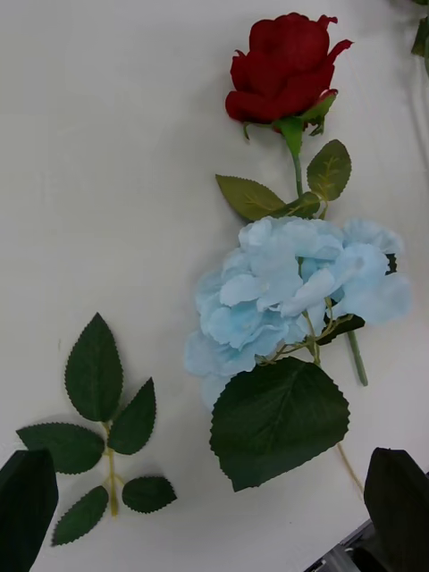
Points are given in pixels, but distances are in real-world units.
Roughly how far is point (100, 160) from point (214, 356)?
0.538ft

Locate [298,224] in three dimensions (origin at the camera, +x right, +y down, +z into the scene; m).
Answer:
(0.060, -0.043, 0.243)

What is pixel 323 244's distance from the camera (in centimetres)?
23.5

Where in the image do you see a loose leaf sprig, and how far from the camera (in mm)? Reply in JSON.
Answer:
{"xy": [94, 380], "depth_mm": 254}

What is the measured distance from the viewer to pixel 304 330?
0.758 ft

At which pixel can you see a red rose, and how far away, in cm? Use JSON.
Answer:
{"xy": [281, 67], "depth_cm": 23.4}

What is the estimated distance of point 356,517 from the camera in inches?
13.42

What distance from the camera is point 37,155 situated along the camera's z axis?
242 mm

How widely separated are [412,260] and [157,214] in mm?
262

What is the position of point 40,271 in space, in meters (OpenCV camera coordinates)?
(-0.121, -0.010, 0.245)

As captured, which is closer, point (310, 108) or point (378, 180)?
point (310, 108)

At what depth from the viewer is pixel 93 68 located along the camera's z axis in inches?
9.93

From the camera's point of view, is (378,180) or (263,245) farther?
(378,180)

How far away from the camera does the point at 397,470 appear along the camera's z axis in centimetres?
9.0

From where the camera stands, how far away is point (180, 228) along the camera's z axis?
276 mm

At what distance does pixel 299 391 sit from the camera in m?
0.24

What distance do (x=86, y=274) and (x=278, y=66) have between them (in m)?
0.20

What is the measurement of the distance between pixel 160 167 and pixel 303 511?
329mm

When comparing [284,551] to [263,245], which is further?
[284,551]
